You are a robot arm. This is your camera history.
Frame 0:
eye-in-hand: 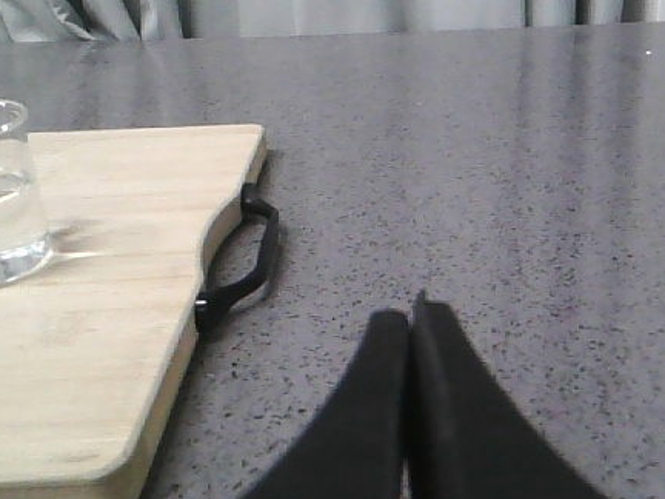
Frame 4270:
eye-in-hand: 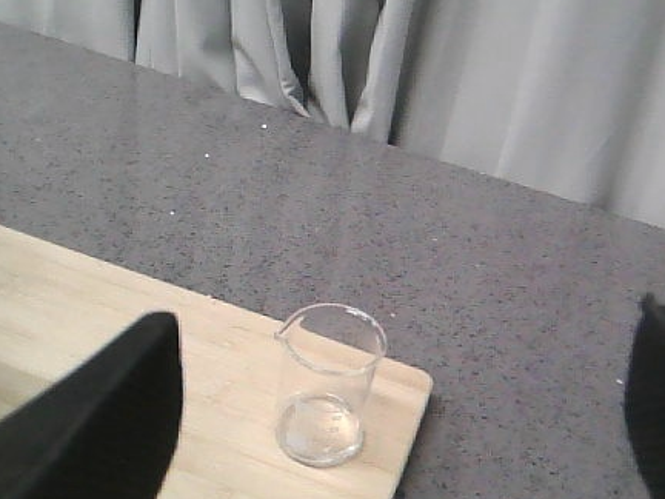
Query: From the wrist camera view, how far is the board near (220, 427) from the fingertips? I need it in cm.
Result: The Euclidean distance from the gripper fingertips to the board near (220, 427) is 28.9 centimetres.
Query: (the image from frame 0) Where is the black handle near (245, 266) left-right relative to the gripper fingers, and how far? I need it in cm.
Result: The left-right offset of the black handle near (245, 266) with respect to the end effector is 7.4 centimetres to the left.
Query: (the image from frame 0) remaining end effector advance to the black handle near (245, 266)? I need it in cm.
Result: Looking down the gripper's axis, the fingertips are behind the black handle near (245, 266) by 19.7 centimetres.
